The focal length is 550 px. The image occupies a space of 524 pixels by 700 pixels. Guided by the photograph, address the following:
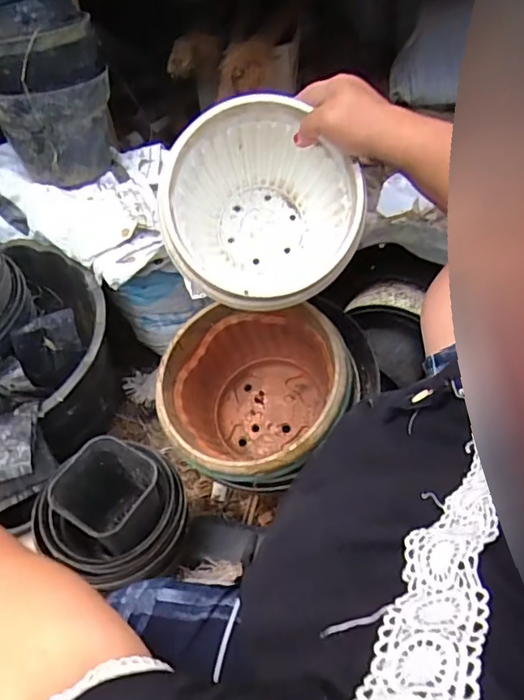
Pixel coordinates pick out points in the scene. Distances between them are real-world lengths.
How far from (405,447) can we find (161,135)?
128.2 cm

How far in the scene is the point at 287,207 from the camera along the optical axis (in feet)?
2.220

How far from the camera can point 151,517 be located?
677mm

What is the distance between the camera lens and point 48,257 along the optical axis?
0.836 metres

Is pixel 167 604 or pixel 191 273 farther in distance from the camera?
pixel 191 273

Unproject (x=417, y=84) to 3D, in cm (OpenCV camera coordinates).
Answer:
(36.9, -62.8, 130.3)

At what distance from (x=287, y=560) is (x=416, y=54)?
52.15 inches

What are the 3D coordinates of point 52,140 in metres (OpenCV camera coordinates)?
(-0.290, -0.289, 0.761)

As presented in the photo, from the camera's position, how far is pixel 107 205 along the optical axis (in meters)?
0.811

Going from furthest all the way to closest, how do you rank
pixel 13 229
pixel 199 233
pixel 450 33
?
pixel 450 33, pixel 13 229, pixel 199 233

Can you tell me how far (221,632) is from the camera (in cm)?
39.3

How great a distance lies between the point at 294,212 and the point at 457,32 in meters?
0.909

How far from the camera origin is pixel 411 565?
21.0 centimetres

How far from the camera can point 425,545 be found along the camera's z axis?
21.3cm

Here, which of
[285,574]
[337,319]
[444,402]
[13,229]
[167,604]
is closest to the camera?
[285,574]

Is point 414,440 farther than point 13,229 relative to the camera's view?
No

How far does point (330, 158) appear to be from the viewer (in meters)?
0.575

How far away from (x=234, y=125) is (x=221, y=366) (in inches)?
13.09

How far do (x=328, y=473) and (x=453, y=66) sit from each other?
1.266 m

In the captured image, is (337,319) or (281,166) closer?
(281,166)

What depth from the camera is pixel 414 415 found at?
37.0cm

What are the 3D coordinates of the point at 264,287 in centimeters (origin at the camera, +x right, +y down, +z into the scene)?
(0.3, -7.6, 66.8)

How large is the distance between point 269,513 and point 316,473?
0.484m
